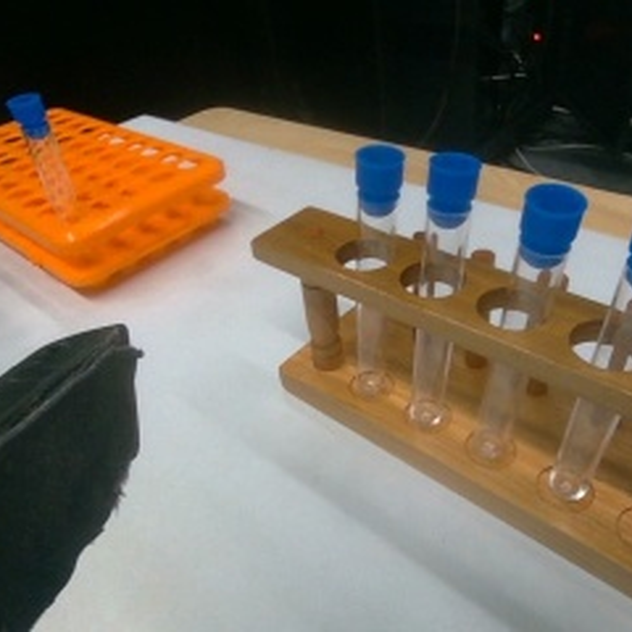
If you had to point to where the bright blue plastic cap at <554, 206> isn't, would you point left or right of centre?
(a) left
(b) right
a
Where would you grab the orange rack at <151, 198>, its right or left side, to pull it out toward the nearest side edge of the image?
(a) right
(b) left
b
